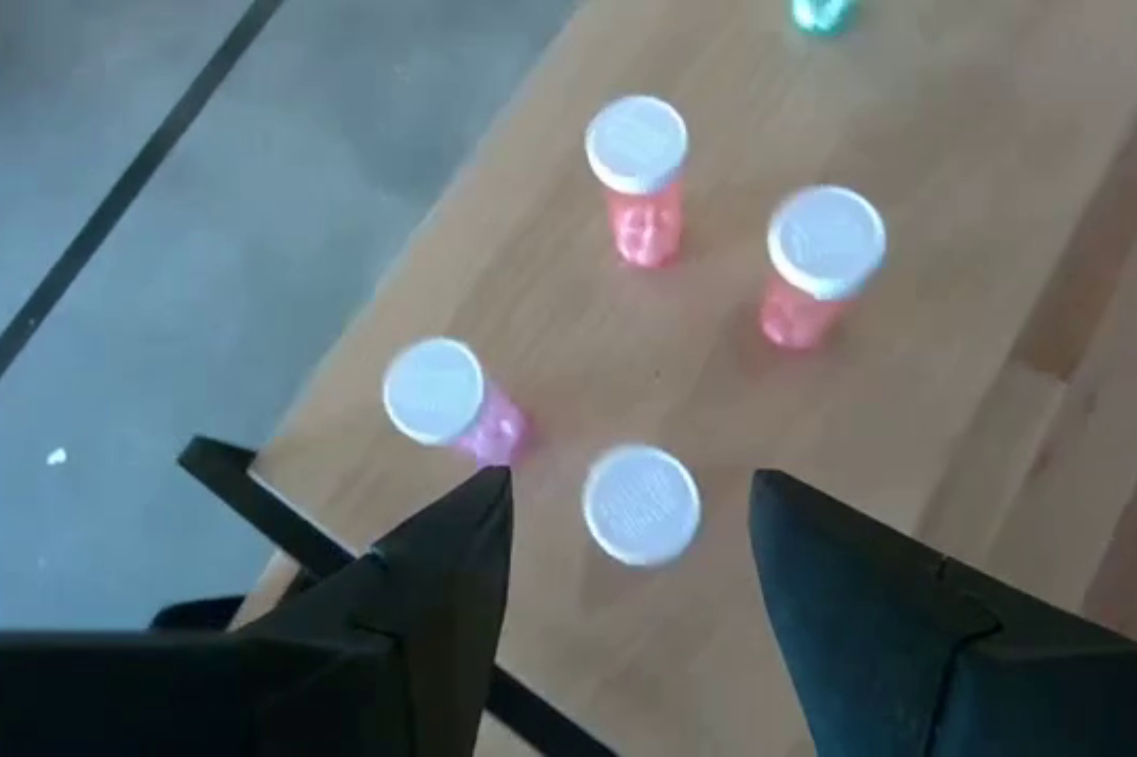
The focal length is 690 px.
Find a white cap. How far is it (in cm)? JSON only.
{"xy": [827, 237], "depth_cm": 16.6}
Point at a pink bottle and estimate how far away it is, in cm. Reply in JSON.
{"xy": [636, 131], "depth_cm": 18.2}
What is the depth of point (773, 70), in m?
0.25
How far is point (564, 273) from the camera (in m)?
0.24
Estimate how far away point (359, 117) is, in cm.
147.8
